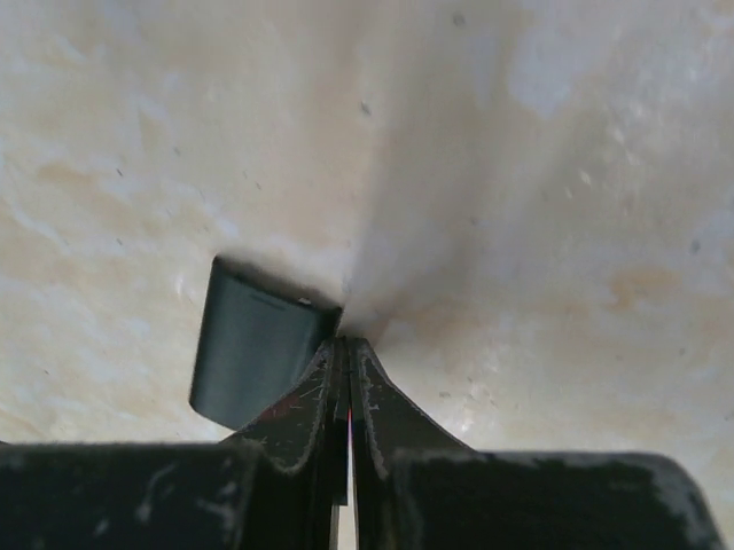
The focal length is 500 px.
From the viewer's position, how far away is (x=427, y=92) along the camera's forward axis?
104 mm

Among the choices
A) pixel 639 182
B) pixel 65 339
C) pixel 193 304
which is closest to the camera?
pixel 639 182

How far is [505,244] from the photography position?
11.9cm

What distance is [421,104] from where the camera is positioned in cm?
10.5

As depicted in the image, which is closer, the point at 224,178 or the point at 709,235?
the point at 709,235

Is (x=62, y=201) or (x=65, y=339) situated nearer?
(x=62, y=201)

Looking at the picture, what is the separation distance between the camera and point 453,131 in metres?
0.11

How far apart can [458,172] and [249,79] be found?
5.1cm

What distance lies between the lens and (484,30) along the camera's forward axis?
0.10 m

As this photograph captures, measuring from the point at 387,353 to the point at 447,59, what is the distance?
84 mm

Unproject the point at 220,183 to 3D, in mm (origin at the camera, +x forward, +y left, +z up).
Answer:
(129, 38, 24)

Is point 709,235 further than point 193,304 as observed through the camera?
No

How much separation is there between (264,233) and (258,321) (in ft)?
0.09

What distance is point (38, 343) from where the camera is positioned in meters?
0.19

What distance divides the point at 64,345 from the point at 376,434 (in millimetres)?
161

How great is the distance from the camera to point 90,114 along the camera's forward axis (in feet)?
0.41

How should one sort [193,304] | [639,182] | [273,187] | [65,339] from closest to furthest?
[639,182] < [273,187] < [193,304] < [65,339]

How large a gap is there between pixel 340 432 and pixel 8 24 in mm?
123

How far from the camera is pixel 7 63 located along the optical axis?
124 millimetres

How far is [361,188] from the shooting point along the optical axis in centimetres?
12.0

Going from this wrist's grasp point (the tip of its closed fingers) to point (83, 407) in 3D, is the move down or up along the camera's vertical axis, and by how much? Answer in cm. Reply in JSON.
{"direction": "down", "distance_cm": 3.6}

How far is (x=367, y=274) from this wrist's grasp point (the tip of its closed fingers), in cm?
2.7

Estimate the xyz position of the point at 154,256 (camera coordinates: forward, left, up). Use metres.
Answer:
(0.149, 0.065, 0.006)

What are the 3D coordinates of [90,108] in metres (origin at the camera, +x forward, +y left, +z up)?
(0.125, 0.071, 0.043)

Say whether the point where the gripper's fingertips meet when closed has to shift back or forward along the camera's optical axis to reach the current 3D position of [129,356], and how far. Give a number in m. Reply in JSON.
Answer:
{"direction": "forward", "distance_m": 0.032}

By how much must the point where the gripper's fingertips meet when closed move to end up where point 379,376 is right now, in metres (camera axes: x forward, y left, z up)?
(-0.041, -0.008, -0.001)

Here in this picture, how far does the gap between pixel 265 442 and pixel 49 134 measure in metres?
0.11
